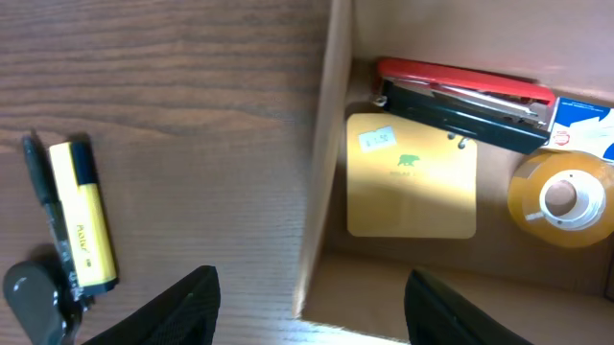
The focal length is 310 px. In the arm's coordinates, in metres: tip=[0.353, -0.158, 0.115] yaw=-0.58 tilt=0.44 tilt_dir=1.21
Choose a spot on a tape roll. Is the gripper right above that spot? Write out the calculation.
Tape roll: pixel (572, 225)
Where the gripper would land: (326, 218)
Gap right in the picture ≈ 0.146 m
Gap up in the picture ≈ 0.002 m
Picture right, in the arm's axes = (cos(yaw), sin(yaw)) = (cos(-0.58), sin(-0.58)) = (0.836, -0.548)
Picture up, in the arm's axes = (-sin(yaw), cos(yaw)) = (0.548, 0.836)
Move = gap right × picture right + gap up × picture up = 0.146 × (0.836, -0.548) + 0.002 × (0.548, 0.836) = (0.123, -0.078) m
Target = tip + move = (0.353, -0.158) + (0.123, -0.078) = (0.476, -0.236) m
Length of the move = √(0.123² + (-0.078)²) = 0.146 m
Lined up (within 0.02 m)? 0.146 ≥ 0.02, so no
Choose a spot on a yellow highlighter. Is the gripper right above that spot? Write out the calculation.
Yellow highlighter: pixel (75, 176)
Where the gripper would land: (326, 218)
Gap right in the picture ≈ -0.182 m
Gap up in the picture ≈ 0.026 m
Picture right, in the arm's axes = (cos(yaw), sin(yaw)) = (cos(-0.58), sin(-0.58)) = (0.836, -0.548)
Picture up, in the arm's axes = (-sin(yaw), cos(yaw)) = (0.548, 0.836)
Move = gap right × picture right + gap up × picture up = -0.182 × (0.836, -0.548) + 0.026 × (0.548, 0.836) = (-0.138, 0.121) m
Target = tip + move = (0.353, -0.158) + (-0.138, 0.121) = (0.215, -0.037) m
Length of the move = √((-0.138)² + 0.121²) = 0.184 m
Lined up (within 0.02 m)? 0.184 ≥ 0.02, so no
